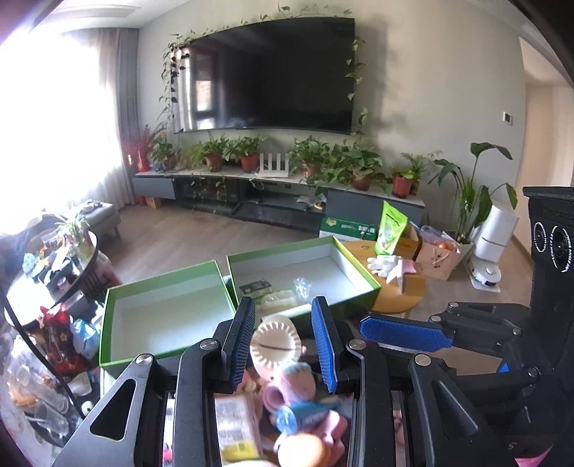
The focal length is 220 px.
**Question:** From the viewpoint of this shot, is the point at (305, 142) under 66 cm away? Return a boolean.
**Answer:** false

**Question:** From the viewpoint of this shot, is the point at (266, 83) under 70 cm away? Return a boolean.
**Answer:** false

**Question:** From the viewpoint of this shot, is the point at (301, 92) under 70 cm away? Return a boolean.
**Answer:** false

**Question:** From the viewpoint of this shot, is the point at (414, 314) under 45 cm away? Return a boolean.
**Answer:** false

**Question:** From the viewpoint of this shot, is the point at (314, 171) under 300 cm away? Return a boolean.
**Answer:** true

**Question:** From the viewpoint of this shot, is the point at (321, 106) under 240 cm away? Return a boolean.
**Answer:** true

